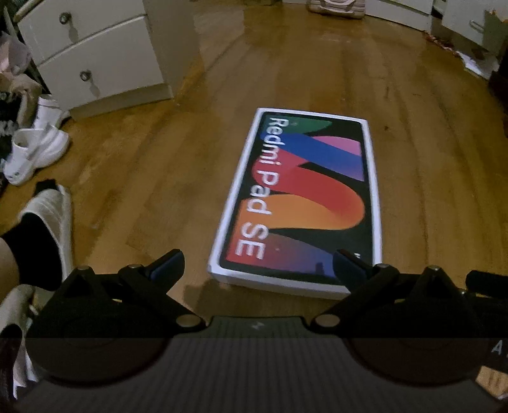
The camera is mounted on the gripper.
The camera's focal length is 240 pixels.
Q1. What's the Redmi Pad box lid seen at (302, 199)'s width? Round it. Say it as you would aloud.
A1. eighteen centimetres

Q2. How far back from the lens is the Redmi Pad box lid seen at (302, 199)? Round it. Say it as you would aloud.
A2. twenty-six centimetres

